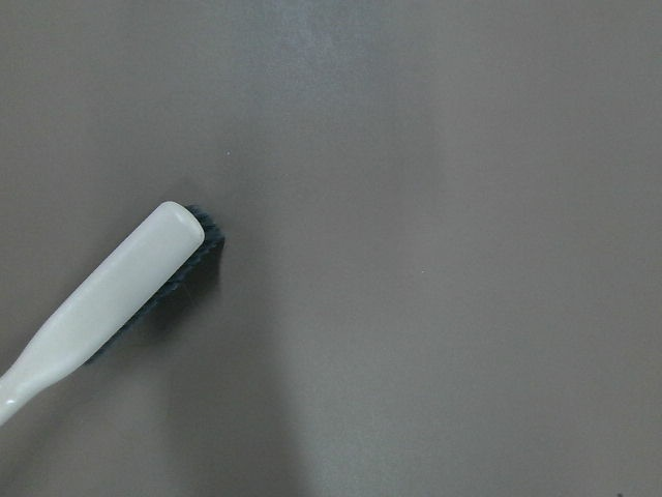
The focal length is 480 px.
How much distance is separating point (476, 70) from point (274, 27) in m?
0.16

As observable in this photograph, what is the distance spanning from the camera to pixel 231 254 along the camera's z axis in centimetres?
36.8

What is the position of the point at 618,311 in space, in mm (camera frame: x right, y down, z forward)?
(220, 49, 368)

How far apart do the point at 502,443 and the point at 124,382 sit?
0.962ft

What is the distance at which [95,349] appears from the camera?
32.1cm

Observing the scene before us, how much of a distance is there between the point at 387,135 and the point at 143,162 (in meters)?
0.19

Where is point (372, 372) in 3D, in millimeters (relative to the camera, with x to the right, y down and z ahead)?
(31, 96, 367)

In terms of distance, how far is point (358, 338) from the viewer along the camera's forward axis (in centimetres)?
36.7

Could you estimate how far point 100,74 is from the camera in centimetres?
37.0

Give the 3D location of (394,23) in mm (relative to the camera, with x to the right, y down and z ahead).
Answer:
(48, -174, 371)

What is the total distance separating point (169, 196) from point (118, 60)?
11.3 cm

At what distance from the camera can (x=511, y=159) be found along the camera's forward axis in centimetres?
36.9

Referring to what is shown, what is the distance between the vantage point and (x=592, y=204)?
14.53 inches

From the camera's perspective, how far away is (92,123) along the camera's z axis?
14.54 inches

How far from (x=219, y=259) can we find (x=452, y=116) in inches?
8.30

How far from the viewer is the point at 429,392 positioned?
367 mm

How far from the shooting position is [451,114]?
1.214ft

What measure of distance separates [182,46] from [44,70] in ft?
0.36
